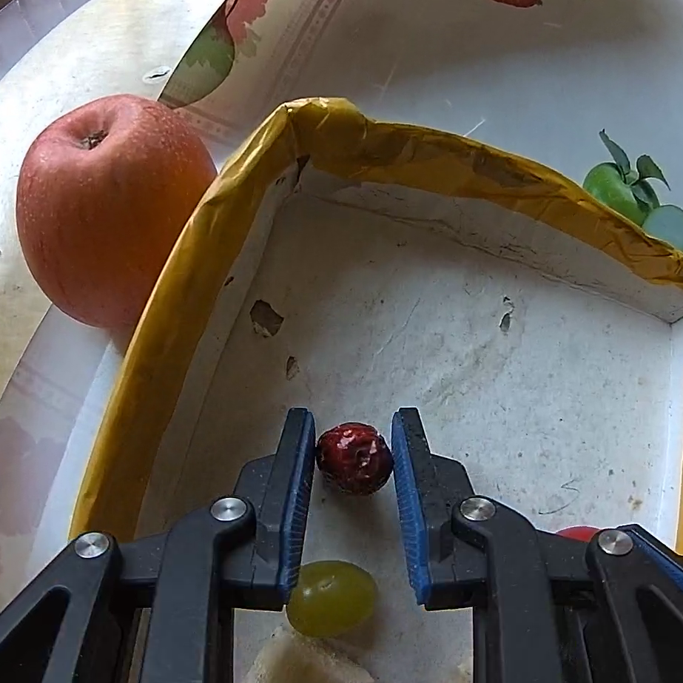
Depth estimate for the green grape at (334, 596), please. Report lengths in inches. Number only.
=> 4.1
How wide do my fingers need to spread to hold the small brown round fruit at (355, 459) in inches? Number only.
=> 0.7
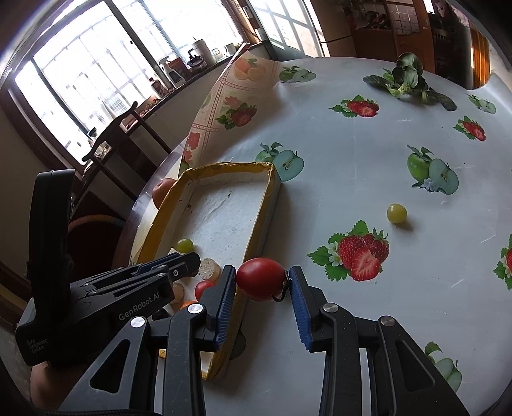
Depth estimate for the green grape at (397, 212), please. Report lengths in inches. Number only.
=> 7.3
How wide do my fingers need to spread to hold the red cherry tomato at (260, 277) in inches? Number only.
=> 1.2
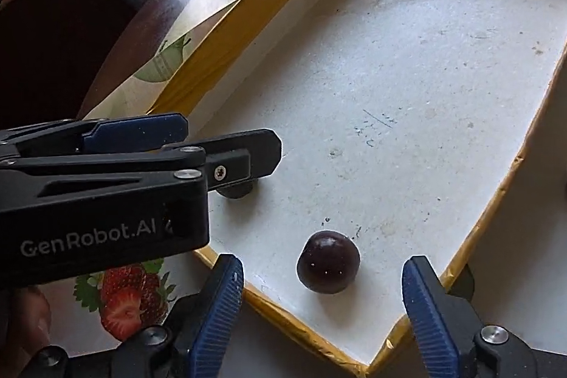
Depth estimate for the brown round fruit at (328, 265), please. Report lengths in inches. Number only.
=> 6.1
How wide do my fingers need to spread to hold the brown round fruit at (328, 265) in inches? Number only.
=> 1.0
